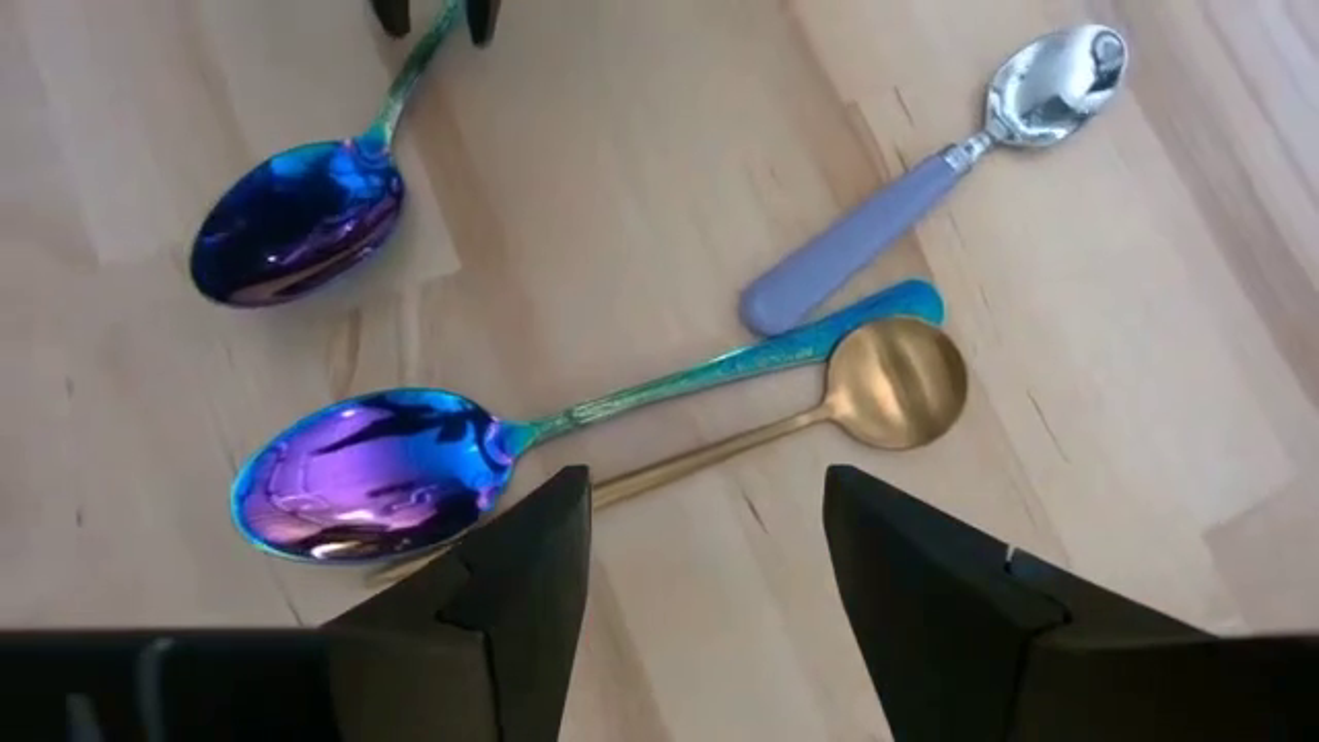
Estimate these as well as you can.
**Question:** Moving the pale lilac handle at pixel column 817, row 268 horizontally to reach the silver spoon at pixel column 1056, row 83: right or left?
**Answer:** right

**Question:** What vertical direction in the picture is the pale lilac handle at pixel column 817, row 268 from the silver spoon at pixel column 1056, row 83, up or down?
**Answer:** down

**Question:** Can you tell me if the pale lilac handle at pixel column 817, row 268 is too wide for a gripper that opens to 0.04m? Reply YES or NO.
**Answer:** NO

